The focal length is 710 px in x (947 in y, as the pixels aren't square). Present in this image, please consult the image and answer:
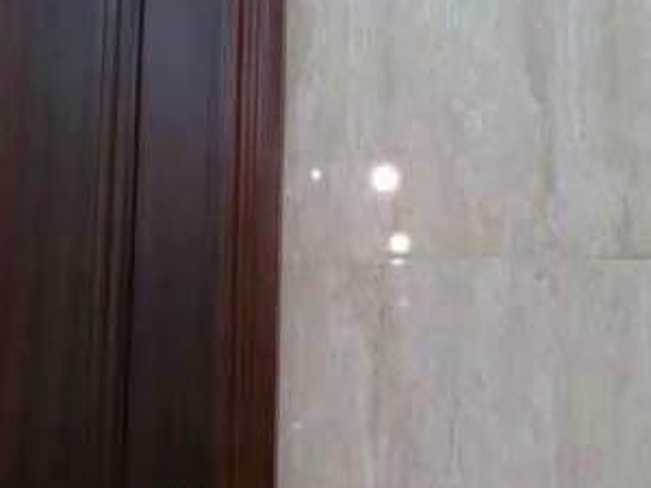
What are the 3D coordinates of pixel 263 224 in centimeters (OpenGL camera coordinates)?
(-5.5, 1.2, -63.5)

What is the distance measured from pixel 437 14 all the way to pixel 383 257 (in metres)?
0.179

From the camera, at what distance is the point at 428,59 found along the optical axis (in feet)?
2.195

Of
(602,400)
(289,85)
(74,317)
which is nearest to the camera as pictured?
(602,400)

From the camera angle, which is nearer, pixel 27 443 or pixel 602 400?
pixel 602 400

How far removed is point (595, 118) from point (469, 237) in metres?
0.137

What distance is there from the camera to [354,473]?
0.609 meters

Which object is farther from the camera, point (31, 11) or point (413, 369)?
point (31, 11)

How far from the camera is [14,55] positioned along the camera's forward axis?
83.5cm

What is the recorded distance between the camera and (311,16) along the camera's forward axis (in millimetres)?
692

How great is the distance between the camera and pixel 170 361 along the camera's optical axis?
29.30 inches

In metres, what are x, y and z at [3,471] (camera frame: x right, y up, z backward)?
(-0.349, -0.185, -0.749)

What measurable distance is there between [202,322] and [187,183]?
0.116 metres

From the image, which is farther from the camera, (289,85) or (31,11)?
(31,11)

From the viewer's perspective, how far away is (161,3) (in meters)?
0.817

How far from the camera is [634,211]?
61.9 cm

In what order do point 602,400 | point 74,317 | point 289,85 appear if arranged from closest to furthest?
point 602,400 → point 289,85 → point 74,317

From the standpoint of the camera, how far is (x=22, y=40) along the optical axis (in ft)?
2.745

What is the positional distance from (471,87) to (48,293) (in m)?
0.477

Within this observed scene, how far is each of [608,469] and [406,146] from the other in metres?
0.277

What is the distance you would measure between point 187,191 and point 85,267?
0.129 meters

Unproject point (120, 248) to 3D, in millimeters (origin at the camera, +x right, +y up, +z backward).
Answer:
(-223, -5, -775)

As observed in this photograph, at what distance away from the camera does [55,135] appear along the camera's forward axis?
810 millimetres
